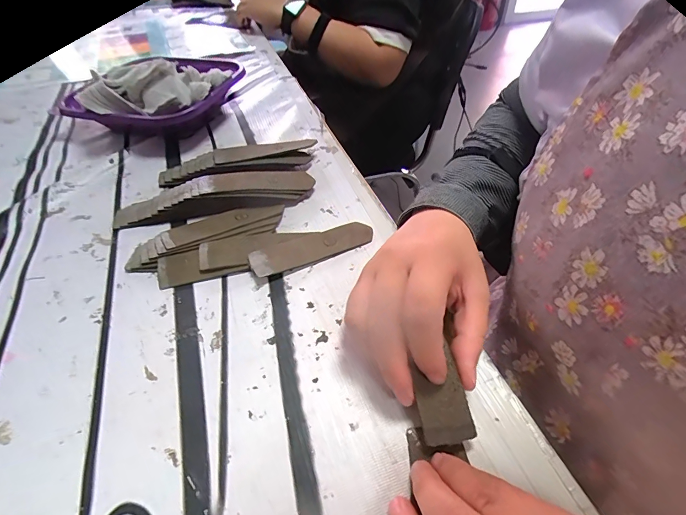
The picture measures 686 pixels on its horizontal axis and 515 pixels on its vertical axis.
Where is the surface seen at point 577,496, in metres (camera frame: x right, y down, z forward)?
(0.120, 0.123, 0.196)

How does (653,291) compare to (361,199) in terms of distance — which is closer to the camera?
(653,291)

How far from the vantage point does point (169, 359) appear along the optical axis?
0.844ft

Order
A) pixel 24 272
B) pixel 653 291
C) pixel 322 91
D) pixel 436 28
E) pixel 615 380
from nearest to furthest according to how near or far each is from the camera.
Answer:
pixel 653 291 < pixel 615 380 < pixel 24 272 < pixel 322 91 < pixel 436 28

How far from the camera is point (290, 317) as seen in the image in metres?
0.279

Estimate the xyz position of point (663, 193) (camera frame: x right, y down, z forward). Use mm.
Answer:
(138, -28, 164)

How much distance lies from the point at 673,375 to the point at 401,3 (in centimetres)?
74.5

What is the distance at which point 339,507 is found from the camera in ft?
0.640

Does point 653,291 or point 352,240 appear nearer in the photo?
point 653,291

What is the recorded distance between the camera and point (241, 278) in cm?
30.7

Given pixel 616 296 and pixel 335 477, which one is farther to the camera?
pixel 335 477

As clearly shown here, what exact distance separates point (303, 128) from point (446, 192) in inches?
9.22

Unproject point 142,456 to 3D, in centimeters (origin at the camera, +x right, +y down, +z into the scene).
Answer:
(-11.2, 11.1, 21.3)

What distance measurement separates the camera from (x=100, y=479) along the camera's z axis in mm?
204

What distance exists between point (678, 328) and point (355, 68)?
63.9 cm

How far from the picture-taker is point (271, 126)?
0.453 m

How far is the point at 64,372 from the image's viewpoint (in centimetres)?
25.1

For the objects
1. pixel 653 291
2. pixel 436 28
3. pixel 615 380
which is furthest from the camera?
pixel 436 28

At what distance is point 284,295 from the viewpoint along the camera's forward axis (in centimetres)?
29.6

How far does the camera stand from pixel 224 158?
387 millimetres

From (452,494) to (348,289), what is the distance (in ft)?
0.526

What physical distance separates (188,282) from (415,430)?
0.658 ft
